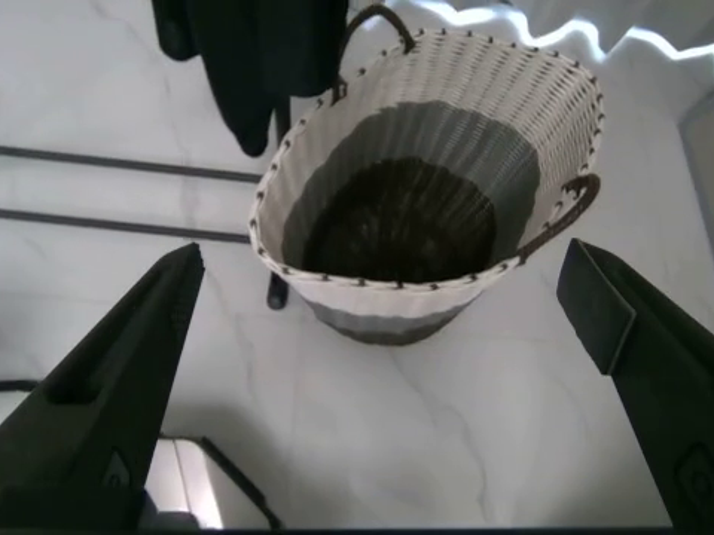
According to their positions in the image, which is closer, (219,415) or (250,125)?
(250,125)

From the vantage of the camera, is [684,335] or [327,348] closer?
[684,335]

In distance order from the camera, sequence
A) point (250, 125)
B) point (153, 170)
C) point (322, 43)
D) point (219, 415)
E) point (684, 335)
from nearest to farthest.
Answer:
point (684, 335)
point (322, 43)
point (250, 125)
point (219, 415)
point (153, 170)

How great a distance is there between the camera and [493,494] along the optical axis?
35.31 inches

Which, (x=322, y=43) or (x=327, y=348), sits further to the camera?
(x=327, y=348)

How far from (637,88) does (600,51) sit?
0.458 feet

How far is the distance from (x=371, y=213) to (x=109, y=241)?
536mm

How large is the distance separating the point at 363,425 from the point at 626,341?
79.9 cm

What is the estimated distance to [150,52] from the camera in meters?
1.116

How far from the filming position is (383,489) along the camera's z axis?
878mm

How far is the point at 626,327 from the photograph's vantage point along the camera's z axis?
0.159m

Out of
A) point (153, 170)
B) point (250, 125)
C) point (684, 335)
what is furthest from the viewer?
point (153, 170)

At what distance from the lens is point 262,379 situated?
912 millimetres

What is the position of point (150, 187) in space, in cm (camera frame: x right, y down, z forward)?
(-43.7, -16.9, 100.9)

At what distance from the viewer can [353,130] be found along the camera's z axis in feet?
2.470

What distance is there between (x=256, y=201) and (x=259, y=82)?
5.48 inches

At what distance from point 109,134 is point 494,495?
1080mm

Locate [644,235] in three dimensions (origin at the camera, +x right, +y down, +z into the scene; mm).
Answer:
(668, -74, 1130)

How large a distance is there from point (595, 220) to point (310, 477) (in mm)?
847

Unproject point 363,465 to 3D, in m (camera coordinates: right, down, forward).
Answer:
(0.011, 0.365, 0.886)

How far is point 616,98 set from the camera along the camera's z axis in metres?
1.253

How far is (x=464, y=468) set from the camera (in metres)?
0.905

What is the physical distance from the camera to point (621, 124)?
4.025 ft
